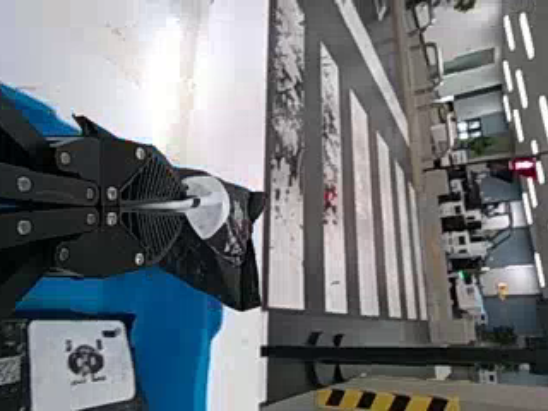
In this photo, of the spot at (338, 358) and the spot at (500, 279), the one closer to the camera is the spot at (338, 358).
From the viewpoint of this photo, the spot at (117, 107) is 1.1 feet away.
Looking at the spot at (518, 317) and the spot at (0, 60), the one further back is the spot at (518, 317).
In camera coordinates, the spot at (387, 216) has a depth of 14.1 feet.
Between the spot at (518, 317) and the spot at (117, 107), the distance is 25.7 feet.
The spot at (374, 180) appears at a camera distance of 13.3 feet.
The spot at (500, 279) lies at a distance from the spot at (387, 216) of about 13.0 feet.
